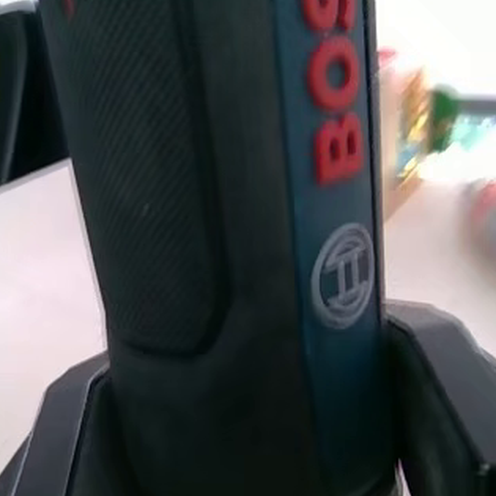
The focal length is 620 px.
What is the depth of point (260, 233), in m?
0.061
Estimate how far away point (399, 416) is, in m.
0.079
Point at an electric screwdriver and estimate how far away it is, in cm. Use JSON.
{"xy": [216, 70], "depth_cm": 5.6}
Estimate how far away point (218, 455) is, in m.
0.070
